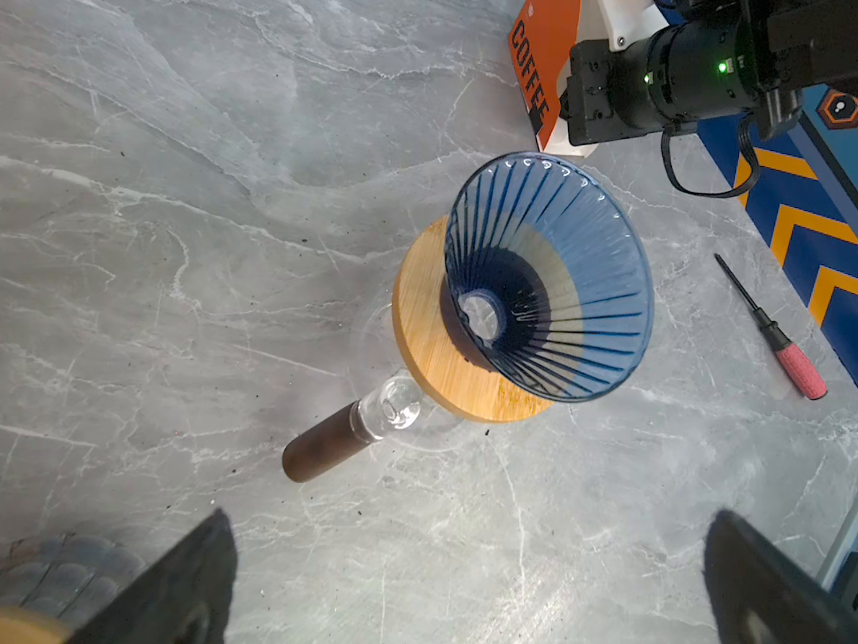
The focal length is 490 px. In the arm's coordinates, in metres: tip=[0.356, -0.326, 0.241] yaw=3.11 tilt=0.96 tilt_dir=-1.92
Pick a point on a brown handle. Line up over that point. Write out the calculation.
Brown handle: at (330, 442)
Where the gripper would land: (308, 515)
Offset right in the picture: about -0.003 m
Offset up in the picture: about 0.032 m
Picture right, in the arm's axes = (cos(yaw), sin(yaw)) = (cos(3.11), sin(3.11)) = (-1.000, 0.032)
Picture up, in the arm's axes = (-sin(yaw), cos(yaw)) = (-0.032, -1.000)
Move = offset right * picture right + offset up * picture up = -0.003 * (-1.000, 0.032) + 0.032 * (-0.032, -1.000) = (0.002, -0.032) m
Goal = tip + move = (0.356, -0.326) + (0.002, -0.032) = (0.358, -0.358) m
Length of the move = sqrt(0.002^2 + (-0.032)^2) = 0.032 m
Lined up before the move (within 0.02 m)? 0.032 >= 0.02, so no
